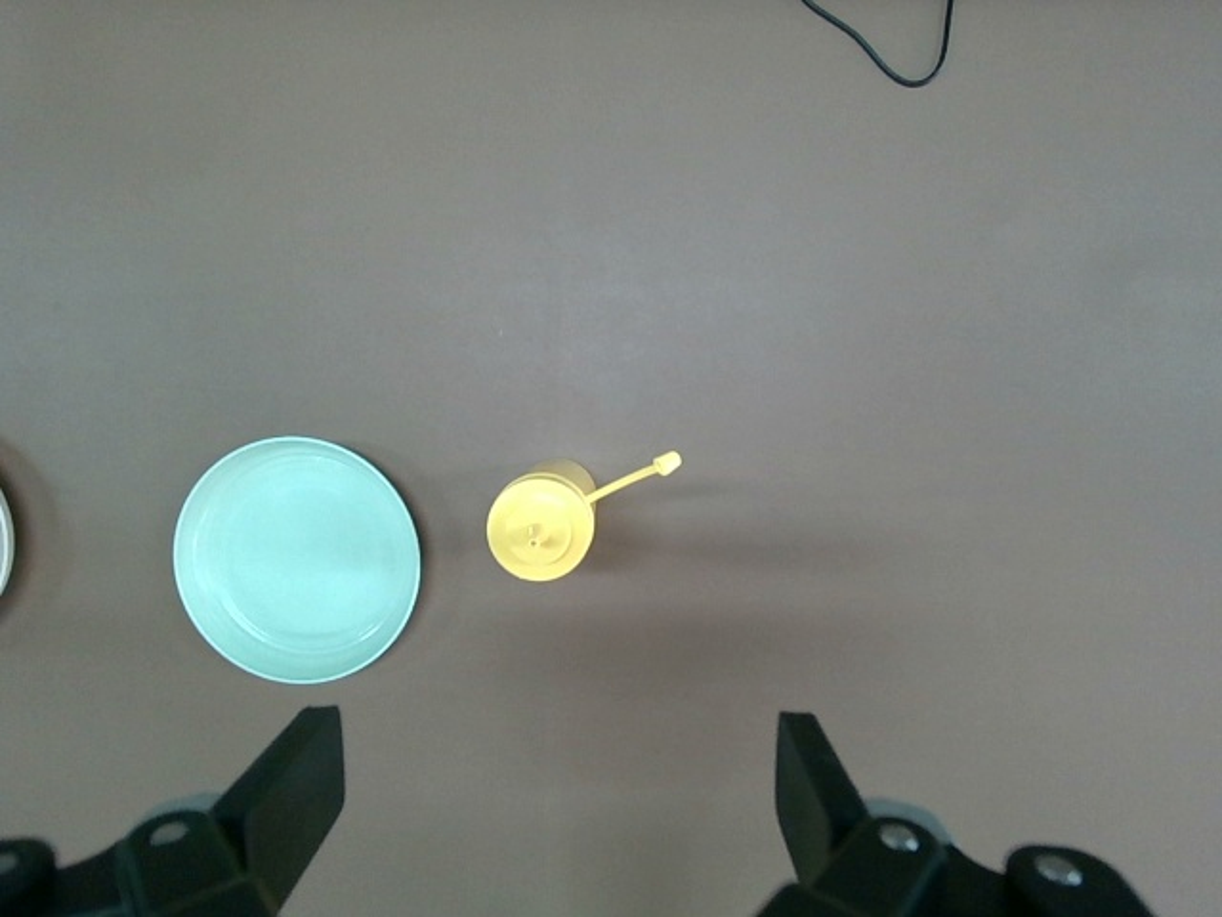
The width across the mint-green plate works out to 19.6 centimetres.
